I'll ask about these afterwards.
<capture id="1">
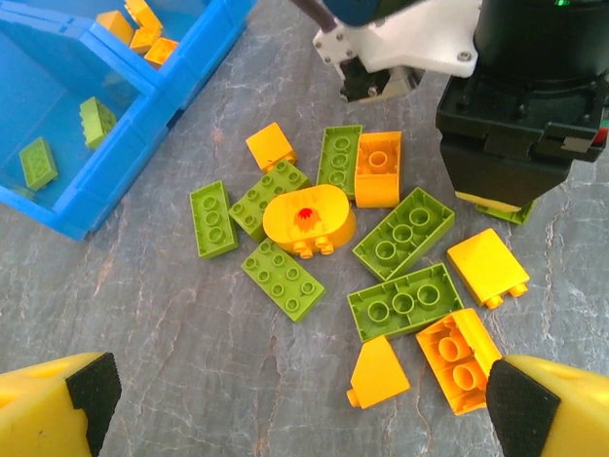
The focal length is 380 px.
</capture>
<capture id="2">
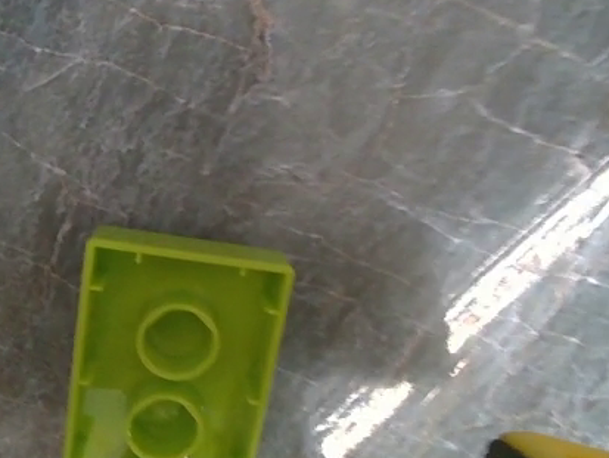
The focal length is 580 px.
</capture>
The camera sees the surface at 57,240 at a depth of 9.5 cm.
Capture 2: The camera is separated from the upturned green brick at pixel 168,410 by 10.0 cm.
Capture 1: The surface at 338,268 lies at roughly 28.0 cm from the camera.
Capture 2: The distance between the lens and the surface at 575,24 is 10.4 cm.
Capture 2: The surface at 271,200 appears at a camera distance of 10.1 cm.
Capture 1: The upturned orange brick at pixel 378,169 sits 28.0 cm from the camera.
